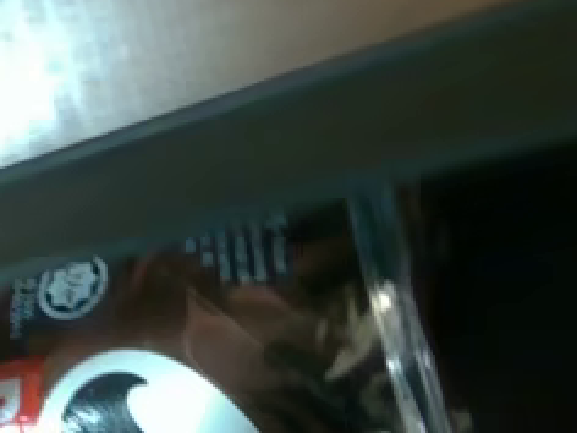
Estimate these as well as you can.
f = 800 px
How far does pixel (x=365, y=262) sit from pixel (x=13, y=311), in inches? 1.9 inches
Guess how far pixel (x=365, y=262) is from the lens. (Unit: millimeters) 102 millimeters
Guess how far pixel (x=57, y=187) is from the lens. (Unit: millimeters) 136 millimeters
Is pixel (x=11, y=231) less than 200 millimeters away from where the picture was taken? yes
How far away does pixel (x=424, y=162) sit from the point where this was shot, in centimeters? 8.3 centimeters
